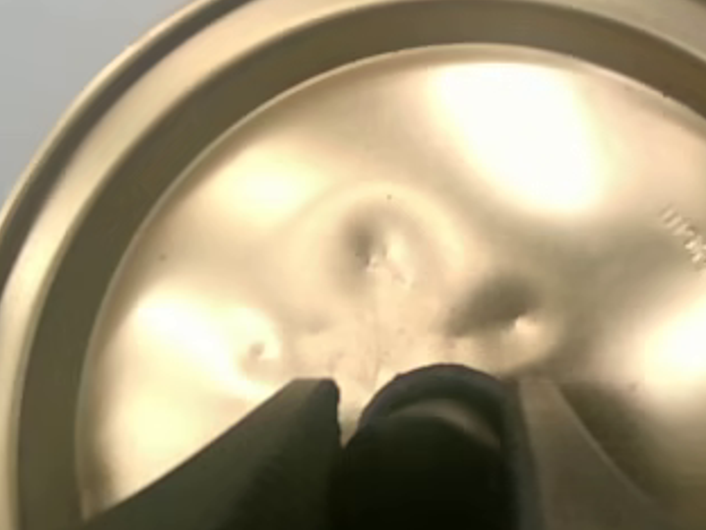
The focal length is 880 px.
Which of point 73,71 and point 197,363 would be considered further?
point 73,71

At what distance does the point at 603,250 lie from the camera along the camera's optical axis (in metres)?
0.146

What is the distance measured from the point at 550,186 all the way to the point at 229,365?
0.209 feet

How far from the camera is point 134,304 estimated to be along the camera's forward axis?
167 millimetres

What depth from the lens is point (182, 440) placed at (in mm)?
162

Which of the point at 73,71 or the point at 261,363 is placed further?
the point at 73,71

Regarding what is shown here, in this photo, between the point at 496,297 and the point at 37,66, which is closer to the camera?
the point at 496,297

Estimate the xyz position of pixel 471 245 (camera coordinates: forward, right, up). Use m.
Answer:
(0.151, 0.021, 0.003)

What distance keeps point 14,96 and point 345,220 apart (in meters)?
0.319

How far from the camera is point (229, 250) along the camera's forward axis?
0.163 metres

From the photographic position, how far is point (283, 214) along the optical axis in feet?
0.526

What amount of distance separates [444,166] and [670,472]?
0.064 m

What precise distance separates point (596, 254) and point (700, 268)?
0.059 feet

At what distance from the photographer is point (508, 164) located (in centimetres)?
15.1

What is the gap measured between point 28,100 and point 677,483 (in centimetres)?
37.0

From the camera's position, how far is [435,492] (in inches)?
4.53

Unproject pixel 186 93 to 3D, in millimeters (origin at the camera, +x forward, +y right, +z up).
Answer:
(159, -28, 30)

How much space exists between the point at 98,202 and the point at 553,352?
0.082 metres

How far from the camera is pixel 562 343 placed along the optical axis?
14.7 cm

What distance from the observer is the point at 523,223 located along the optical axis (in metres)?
0.150

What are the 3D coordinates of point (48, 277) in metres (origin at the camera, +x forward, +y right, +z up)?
(0.162, -0.051, -0.002)
